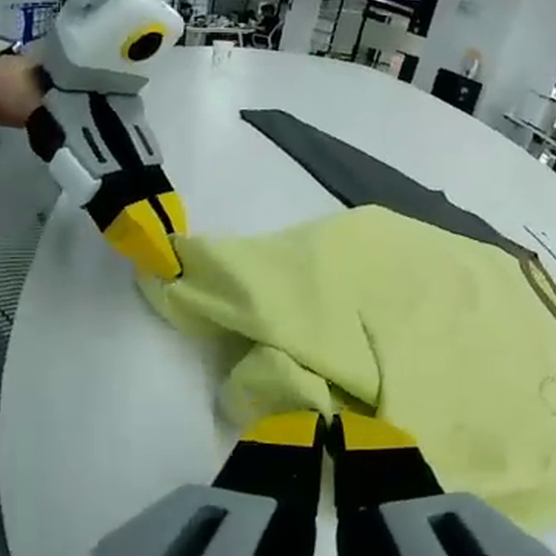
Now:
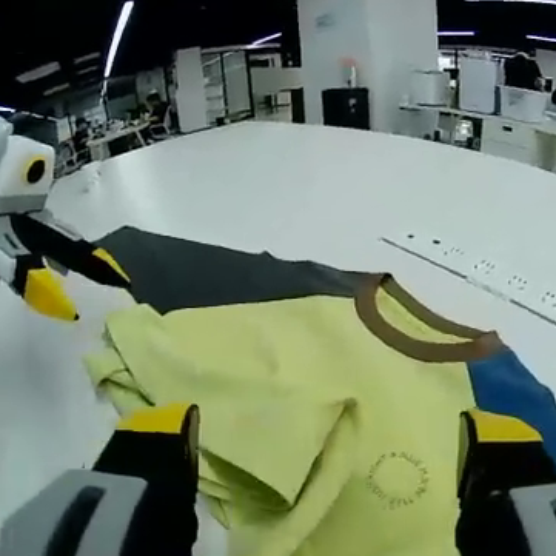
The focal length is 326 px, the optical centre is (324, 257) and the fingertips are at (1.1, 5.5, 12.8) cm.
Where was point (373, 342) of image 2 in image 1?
[533, 296]
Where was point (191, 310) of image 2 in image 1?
[390, 212]
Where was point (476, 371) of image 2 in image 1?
out of view
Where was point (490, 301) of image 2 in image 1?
out of view
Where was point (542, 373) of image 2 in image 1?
out of view
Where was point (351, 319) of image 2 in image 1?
[518, 274]
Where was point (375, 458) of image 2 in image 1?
[542, 376]
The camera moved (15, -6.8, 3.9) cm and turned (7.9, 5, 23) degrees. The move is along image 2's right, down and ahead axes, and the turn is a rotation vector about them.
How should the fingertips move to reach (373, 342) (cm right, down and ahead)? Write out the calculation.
Match in image 1: (533, 296)
Lens distortion: too large to triangulate
Depth ~ 24.3 cm
Right of the camera ~ 3.8 cm
Down from the camera ~ 6.6 cm
Offset = (right, down, depth) - fingertips = (3.8, 6.6, 24.3) - (1.1, 5.5, 12.8) = (2.7, 1.1, 11.5) cm
Would the fingertips close on that exact spot? no
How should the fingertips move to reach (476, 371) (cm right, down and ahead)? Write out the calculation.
Match in image 1: out of view, so can't triangulate
Depth ~ 20.6 cm
Right of the camera ~ 11.0 cm
Down from the camera ~ 8.2 cm
Offset = (right, down, depth) - fingertips = (11.0, 8.2, 20.6) - (1.1, 5.5, 12.8) = (9.9, 2.7, 7.8) cm
Would the fingertips close on that exact spot? no
